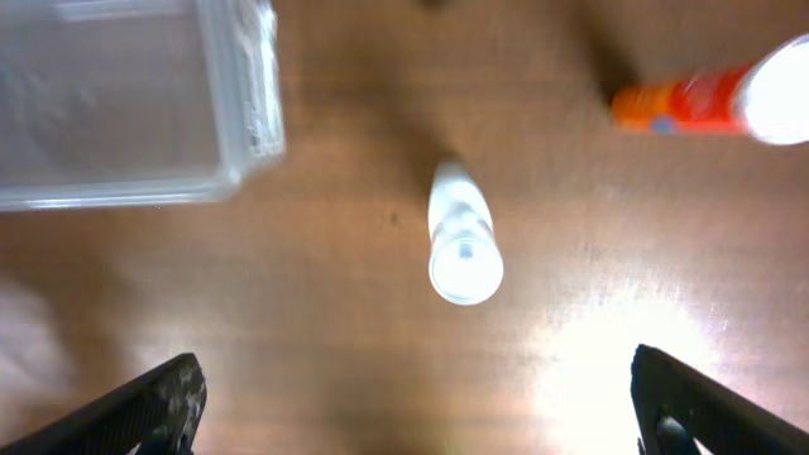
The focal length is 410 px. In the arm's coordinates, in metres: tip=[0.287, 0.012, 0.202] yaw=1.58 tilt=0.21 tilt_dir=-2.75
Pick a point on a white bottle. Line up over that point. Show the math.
White bottle: at (464, 257)
Going straight down, the gripper lands at: (425, 207)
Offset right in the image ≈ 0.019 m
Offset up in the image ≈ 0.005 m (measured in the arm's xy plane; from this camera angle, the point appears below the landing spot)
Image right, in the arm's axes = (cos(yaw), sin(yaw)) = (cos(1.58), sin(1.58)) = (-0.009, 1.000)
Image up, in the arm's axes = (-sin(yaw), cos(yaw)) = (-1.000, -0.009)
Move = offset right * image right + offset up * image up = 0.019 * (-0.009, 1.000) + 0.005 * (-1.000, -0.009) = (-0.005, 0.019) m
New position = tip + move = (0.287, 0.012) + (-0.005, 0.019) = (0.282, 0.031) m
Distance to move = sqrt((-0.005)^2 + 0.019^2) = 0.01965 m
Lined up already (within 0.02 m)? 0.01965 < 0.02, so yes
